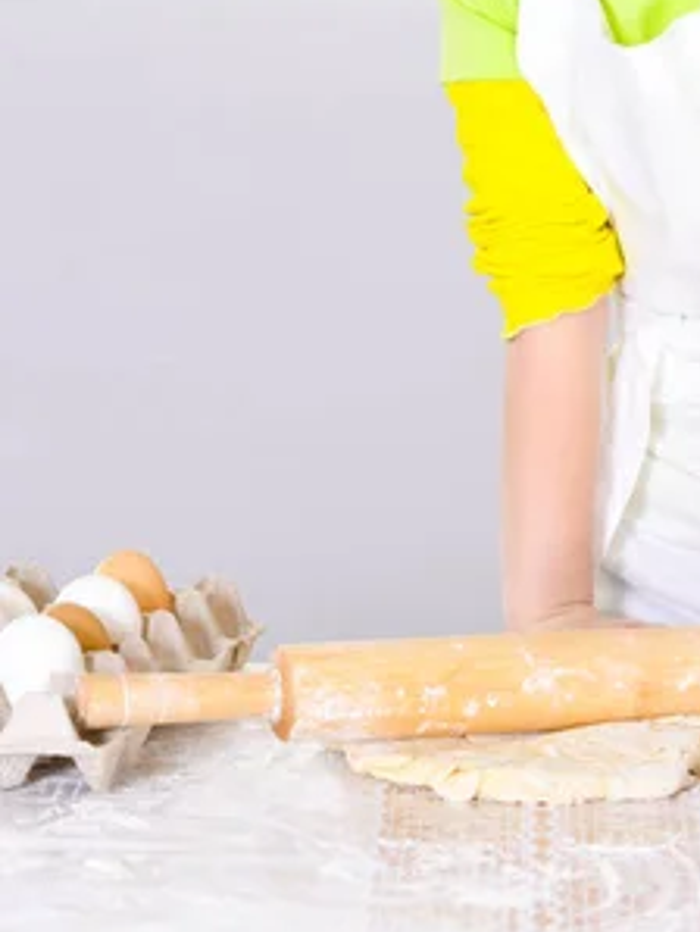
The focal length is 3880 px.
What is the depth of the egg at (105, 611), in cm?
175.4
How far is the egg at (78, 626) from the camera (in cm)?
172.9
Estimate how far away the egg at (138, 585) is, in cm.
179.5
